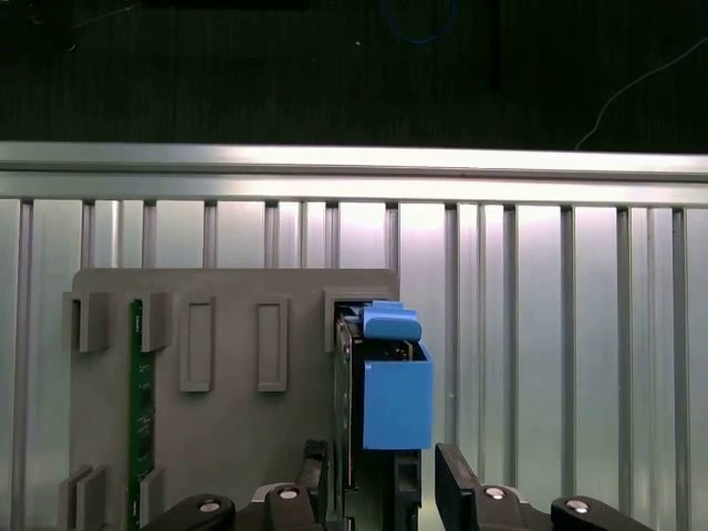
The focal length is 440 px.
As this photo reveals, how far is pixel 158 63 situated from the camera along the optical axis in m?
1.072

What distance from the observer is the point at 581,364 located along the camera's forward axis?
29.4cm

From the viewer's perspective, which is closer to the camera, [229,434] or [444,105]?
[229,434]

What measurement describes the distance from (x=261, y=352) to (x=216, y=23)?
1089 mm

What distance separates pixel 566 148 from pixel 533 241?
0.976 meters

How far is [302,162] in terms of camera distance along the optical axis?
0.942ft

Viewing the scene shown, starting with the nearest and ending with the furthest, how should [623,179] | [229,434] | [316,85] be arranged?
[229,434], [623,179], [316,85]

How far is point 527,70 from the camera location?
1121mm

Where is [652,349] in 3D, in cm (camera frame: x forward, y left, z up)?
(29.7, -20.4, -5.4)

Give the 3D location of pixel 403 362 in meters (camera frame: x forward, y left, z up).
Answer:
(0.130, -0.014, -0.027)

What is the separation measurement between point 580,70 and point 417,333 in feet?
4.187

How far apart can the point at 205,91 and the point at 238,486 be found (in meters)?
1.032

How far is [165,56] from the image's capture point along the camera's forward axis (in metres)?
1.073

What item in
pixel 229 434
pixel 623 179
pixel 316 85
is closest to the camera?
pixel 229 434

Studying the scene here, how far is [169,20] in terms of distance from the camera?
1076mm

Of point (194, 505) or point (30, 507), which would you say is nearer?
point (194, 505)

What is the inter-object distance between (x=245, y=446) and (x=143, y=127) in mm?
1023

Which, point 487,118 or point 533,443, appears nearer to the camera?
point 533,443

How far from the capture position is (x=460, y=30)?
111.3cm

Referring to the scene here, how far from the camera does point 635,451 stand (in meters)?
0.294

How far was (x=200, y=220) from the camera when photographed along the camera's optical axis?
28.4 centimetres

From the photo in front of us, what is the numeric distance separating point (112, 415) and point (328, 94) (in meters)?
0.977

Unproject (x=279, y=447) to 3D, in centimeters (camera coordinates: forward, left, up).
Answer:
(27.6, 4.8, -11.2)
